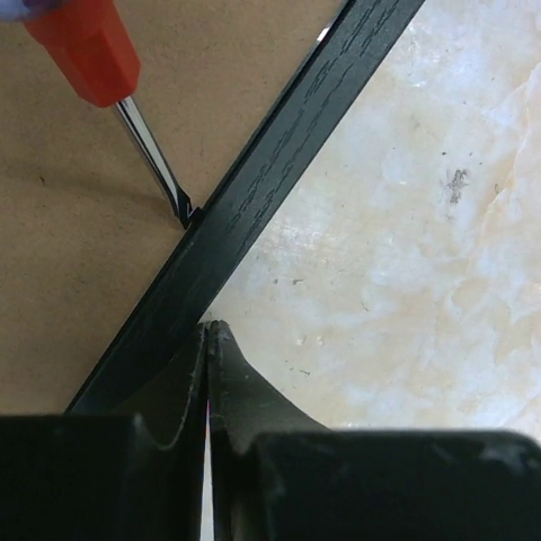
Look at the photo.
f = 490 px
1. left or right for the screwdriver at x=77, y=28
Left
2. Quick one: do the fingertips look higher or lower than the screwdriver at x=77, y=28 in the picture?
Lower
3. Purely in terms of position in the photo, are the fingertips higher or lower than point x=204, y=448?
Higher
